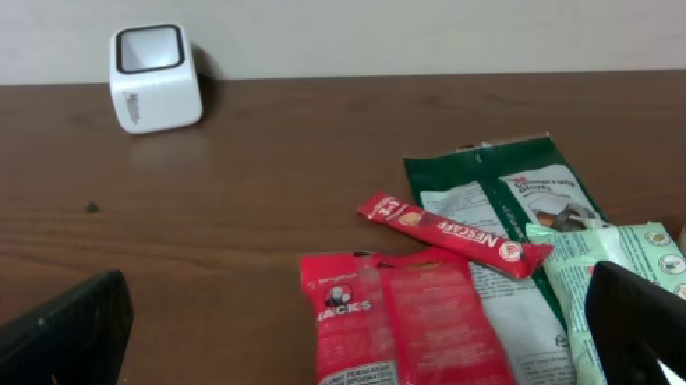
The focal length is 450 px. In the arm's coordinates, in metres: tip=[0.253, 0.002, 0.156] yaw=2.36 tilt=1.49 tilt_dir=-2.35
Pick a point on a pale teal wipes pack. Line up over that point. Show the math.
Pale teal wipes pack: pixel (639, 247)
Where the gripper would land: below the picture
Error right in the picture ~ 0.165 m
Error up in the picture ~ 0.139 m
Picture right, in the arm's axes = (cos(yaw), sin(yaw)) = (cos(2.36), sin(2.36)) = (-0.710, 0.704)
Picture up, in the arm's axes = (-sin(yaw), cos(yaw)) = (-0.704, -0.710)
Move = error right * picture right + error up * picture up = 0.165 * (-0.710, 0.704) + 0.139 * (-0.704, -0.710) = (-0.215, 0.017) m
Target = tip + move = (0.253, 0.002) + (-0.215, 0.017) = (0.038, 0.019) m
Distance to move = sqrt((-0.215)**2 + 0.017**2) = 0.216 m
Lined up to begin with (within 0.02 m)? 0.216 >= 0.02, so no
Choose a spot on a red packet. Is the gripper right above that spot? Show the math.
Red packet: pixel (515, 257)
Where the gripper would land: below the picture
Error right in the picture ~ 0.097 m
Error up in the picture ~ 0.148 m
Picture right, in the arm's axes = (cos(yaw), sin(yaw)) = (cos(2.36), sin(2.36)) = (-0.710, 0.704)
Picture up, in the arm's axes = (-sin(yaw), cos(yaw)) = (-0.704, -0.710)
Move = error right * picture right + error up * picture up = 0.097 * (-0.710, 0.704) + 0.148 * (-0.704, -0.710) = (-0.173, -0.037) m
Target = tip + move = (0.253, 0.002) + (-0.173, -0.037) = (0.080, -0.035) m
Distance to move = sqrt((-0.173)**2 + (-0.037)**2) = 0.177 m
Lined up (within 0.02 m)? 0.177 >= 0.02, so no
